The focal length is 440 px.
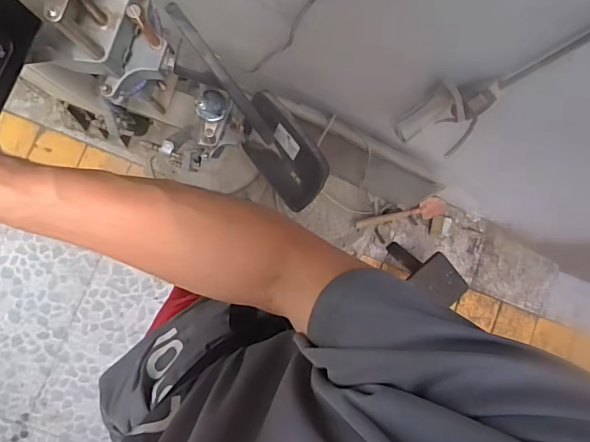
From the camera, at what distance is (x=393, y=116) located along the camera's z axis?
0.983m

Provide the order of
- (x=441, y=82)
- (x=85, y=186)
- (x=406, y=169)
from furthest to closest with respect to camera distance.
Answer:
(x=406, y=169) → (x=441, y=82) → (x=85, y=186)

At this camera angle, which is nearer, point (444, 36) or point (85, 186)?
point (85, 186)

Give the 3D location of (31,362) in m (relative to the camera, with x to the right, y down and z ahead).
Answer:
(-0.832, 0.443, 1.487)

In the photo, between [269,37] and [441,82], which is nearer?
[441,82]

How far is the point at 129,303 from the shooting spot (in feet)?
4.853

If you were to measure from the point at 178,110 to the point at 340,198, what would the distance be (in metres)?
0.685

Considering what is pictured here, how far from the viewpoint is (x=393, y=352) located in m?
0.271

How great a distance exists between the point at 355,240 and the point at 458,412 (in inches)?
50.14

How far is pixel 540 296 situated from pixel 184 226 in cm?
170.3

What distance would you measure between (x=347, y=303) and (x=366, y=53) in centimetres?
73.1

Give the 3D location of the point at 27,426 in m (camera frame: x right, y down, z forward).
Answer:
(-0.840, 0.640, 1.494)

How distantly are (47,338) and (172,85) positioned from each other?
41.16 inches

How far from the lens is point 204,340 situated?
0.517 metres

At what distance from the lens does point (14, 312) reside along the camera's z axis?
4.873 feet

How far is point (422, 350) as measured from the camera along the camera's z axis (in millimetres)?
264

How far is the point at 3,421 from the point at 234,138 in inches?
47.06

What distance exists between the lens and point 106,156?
4.822 feet

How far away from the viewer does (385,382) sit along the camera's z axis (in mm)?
267

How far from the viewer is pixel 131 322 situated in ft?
4.872

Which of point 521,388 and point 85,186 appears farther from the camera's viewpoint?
point 85,186

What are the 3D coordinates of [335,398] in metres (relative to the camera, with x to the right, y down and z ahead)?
(0.026, 0.106, 0.274)

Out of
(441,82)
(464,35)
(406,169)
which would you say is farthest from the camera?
(406,169)
